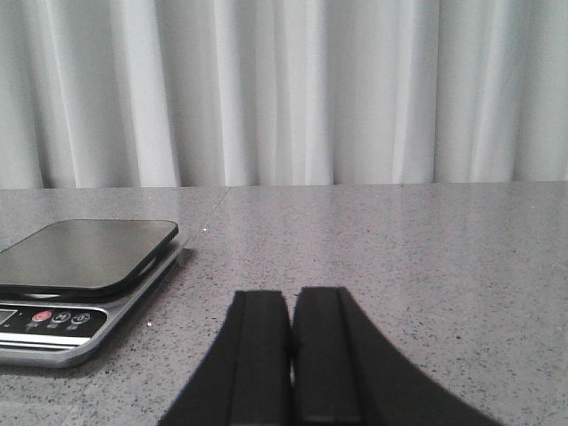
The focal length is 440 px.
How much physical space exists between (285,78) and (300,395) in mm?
668

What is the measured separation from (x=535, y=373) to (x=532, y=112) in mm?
516

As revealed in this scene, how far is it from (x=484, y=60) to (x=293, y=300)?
1.637 feet

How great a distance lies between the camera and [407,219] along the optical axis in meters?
0.563

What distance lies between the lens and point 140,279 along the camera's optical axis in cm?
37.9

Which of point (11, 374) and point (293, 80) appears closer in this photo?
point (11, 374)

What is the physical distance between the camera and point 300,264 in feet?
1.475

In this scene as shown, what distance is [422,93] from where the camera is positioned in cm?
67.1

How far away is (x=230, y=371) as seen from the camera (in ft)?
0.247

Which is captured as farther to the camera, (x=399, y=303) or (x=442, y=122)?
(x=442, y=122)

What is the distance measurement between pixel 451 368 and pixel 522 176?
20.68 inches

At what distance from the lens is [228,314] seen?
9.5 centimetres

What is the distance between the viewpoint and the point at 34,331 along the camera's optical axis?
0.312m

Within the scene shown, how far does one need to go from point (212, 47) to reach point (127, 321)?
476 millimetres

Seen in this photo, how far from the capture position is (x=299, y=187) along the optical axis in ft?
2.324

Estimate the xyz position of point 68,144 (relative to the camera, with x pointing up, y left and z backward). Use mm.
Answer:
(117, 371, -755)

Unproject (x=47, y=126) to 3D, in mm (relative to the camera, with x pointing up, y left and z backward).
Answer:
(149, 408, -759)

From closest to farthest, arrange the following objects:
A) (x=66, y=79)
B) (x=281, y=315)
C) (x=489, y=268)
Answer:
(x=281, y=315), (x=489, y=268), (x=66, y=79)

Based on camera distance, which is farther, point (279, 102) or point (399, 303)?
point (279, 102)

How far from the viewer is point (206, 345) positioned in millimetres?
328

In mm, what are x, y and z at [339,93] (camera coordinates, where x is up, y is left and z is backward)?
(191, -88, -695)

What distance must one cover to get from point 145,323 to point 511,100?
60.6 centimetres

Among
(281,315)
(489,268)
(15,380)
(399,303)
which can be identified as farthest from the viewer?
(489,268)
